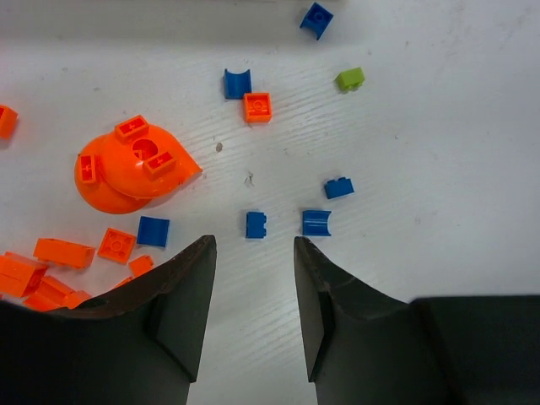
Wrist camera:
1. After releasing the small orange lego located at column 116, row 245, which way in the camera image should the wrist move to get to the lime green lego located at column 351, row 79, left or right?
A. right
B. left
A. right
2. If this image had been mistakenly mirrored left-to-right, on which side of the small orange lego located at column 116, row 245 would the lime green lego located at column 351, row 79 appear, right or left?
A. right
B. left
B. left
3. If the items were numbered upward starting from the bottom of the picture, which of the lime green lego located at column 351, row 79 or the blue brick located at column 153, row 234 gets the smaller number?
A. the lime green lego
B. the blue brick
B. the blue brick
4. Suppose the photo is turned upside down. Does the lime green lego located at column 351, row 79 end up nearer the bottom than the small orange lego located at column 116, row 245?
A. no
B. yes
B. yes
